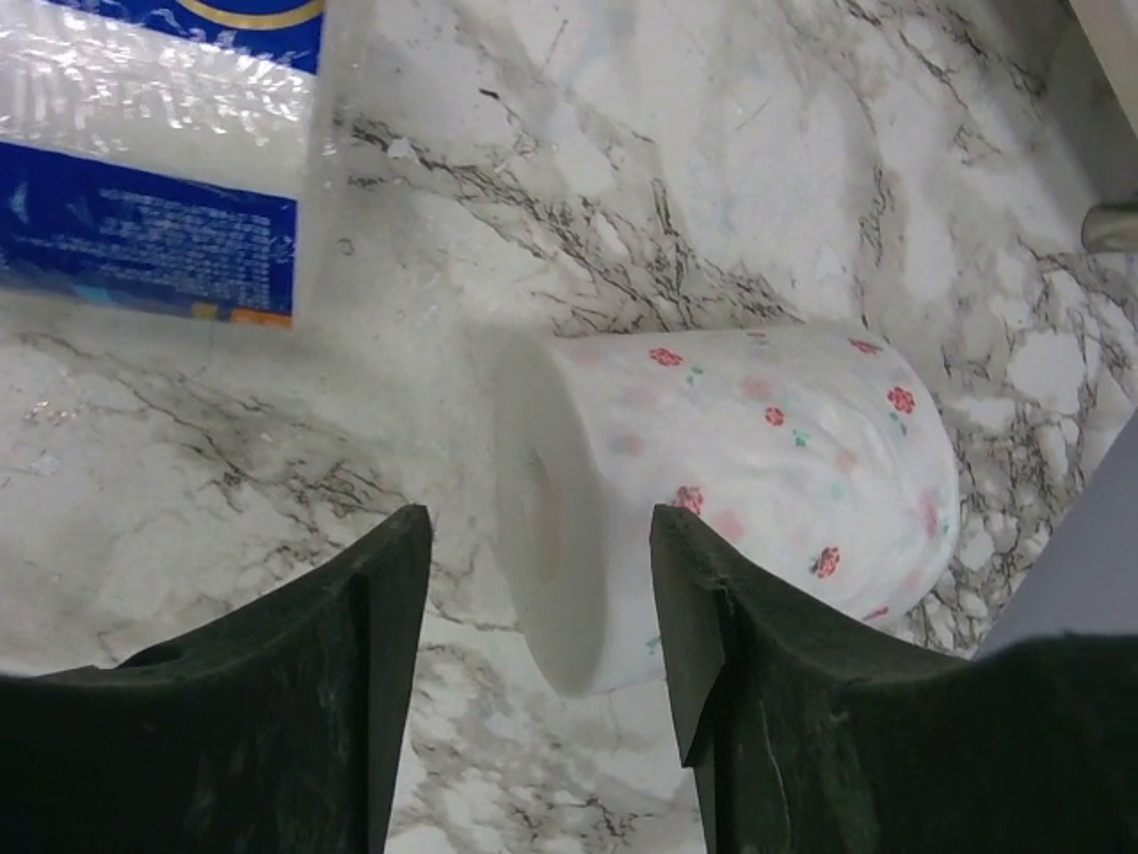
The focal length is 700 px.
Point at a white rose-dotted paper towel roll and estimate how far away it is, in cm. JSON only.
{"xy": [801, 436], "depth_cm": 19.0}
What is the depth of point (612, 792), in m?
0.311
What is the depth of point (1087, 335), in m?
0.353
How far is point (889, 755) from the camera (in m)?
0.049
